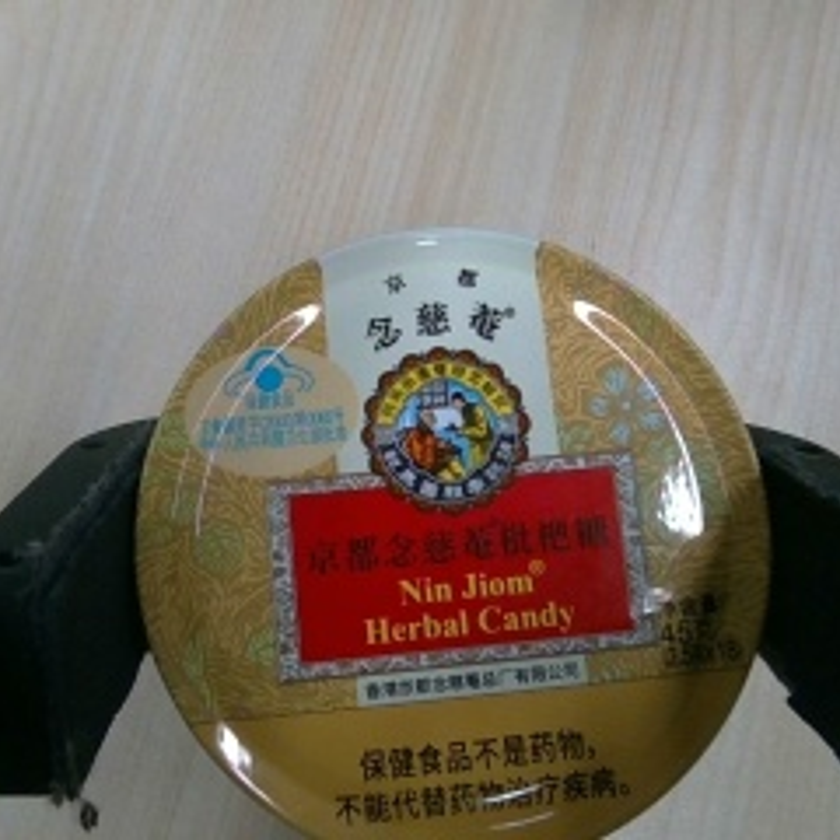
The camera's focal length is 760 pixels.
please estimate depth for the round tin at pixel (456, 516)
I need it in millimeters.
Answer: 80
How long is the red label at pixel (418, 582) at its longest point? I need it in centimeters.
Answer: 3.5
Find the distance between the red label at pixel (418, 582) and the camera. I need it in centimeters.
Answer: 8.0
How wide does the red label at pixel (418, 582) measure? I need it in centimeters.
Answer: 1.4
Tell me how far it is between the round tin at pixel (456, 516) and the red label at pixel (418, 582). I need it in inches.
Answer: 0.3
